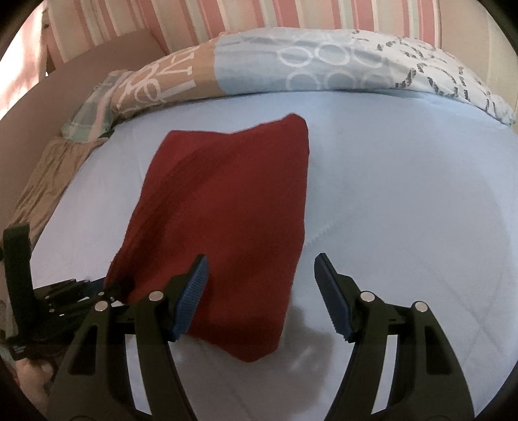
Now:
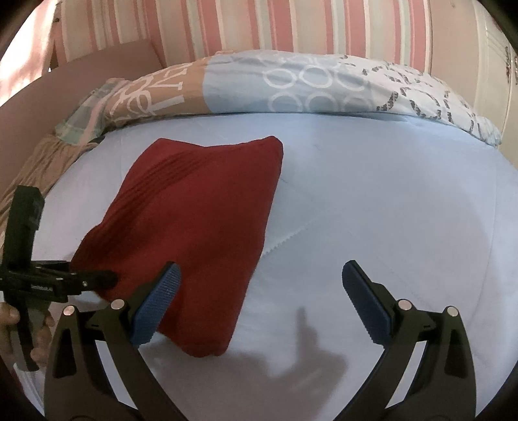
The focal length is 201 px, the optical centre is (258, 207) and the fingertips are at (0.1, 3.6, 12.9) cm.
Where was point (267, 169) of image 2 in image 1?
[295, 152]
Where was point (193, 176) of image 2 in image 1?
[218, 168]
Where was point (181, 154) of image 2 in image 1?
[201, 145]
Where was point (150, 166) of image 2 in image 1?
[170, 161]
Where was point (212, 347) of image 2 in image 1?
[260, 351]
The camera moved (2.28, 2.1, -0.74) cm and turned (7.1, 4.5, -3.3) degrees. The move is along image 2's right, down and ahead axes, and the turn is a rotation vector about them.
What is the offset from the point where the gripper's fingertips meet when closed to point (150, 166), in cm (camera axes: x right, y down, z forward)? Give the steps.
Match in image 1: (170, 161)
Lens distortion: too large to triangulate
Depth by eye ~ 21.6 cm
Right of the camera ~ -13.3 cm
Down from the camera ~ -5.0 cm
Offset = (right, down, depth) - fingertips = (-13.3, -5.0, 21.6) - (0.1, 3.6, 12.9) = (-13.4, -8.6, 8.7) cm
Between the fingers? no
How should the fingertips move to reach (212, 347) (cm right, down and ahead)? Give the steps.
Match in image 1: (260, 351)
Lens distortion: significant, but it mostly cancels in the depth
Corrected for the turn = (260, 351) rotated by (-7.1, -4.5, 3.3) degrees = (234, 393)
Shift in y = 393 - 347 = 46 px
Pixels from centre = 393 - 207 = 186 px
Depth = (focal length * move down - pixels from centre * move ahead) / shift = (201 * 2.1 - 186 * (-0.74)) / 46 = (422.1 - (-137.64)) / 46 = 559.74 / 46 = 12.2 cm
Right of the camera ~ -3.6 cm
Down from the camera ~ 10.7 cm
Offset = (right, down, depth) - fingertips = (-3.6, 10.7, 12.2) - (0.1, 3.6, 12.9) = (-3.7, 7.1, -0.7) cm
Between the fingers? no
